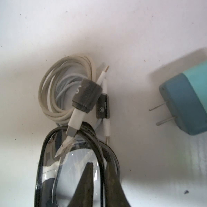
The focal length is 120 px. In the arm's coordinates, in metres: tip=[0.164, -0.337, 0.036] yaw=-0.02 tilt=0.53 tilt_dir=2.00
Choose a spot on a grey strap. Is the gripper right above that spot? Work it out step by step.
Grey strap: pixel (87, 95)
Spot straight below the gripper: (99, 168)
Offset right in the picture: about -0.008 m
Offset up in the picture: about 0.057 m
Picture right, in the arm's axes = (cos(yaw), sin(yaw)) = (cos(-0.02), sin(-0.02)) = (1.000, -0.020)
Picture up, in the arm's axes = (-sin(yaw), cos(yaw)) = (0.020, 1.000)
Move = offset right * picture right + offset up * picture up = -0.008 * (1.000, -0.020) + 0.057 * (0.020, 1.000) = (-0.007, 0.057) m
Goal = tip + move = (0.164, -0.337) + (-0.007, 0.057) = (0.157, -0.280) m
Length of the move = sqrt((-0.007)^2 + 0.057^2) = 0.057 m
Lined up (within 0.02 m)? 0.057 >= 0.02, so no
